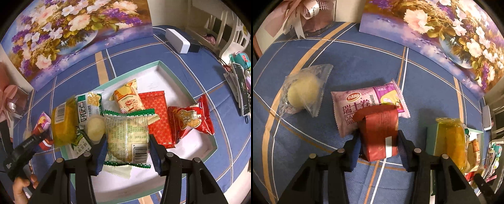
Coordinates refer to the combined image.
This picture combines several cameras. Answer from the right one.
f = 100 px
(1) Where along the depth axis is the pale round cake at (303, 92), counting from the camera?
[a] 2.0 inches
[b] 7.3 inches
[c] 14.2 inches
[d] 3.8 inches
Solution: d
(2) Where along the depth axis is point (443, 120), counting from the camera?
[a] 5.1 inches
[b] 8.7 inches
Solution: a
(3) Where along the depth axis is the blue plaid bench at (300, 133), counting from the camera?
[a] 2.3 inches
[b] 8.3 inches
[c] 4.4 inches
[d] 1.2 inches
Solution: c
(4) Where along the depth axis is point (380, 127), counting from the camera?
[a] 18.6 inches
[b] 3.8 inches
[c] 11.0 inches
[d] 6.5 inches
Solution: b
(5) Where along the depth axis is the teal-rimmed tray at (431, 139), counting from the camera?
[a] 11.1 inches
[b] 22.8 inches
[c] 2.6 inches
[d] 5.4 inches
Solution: d
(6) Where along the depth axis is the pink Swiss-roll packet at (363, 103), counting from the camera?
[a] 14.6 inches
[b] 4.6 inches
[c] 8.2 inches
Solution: b
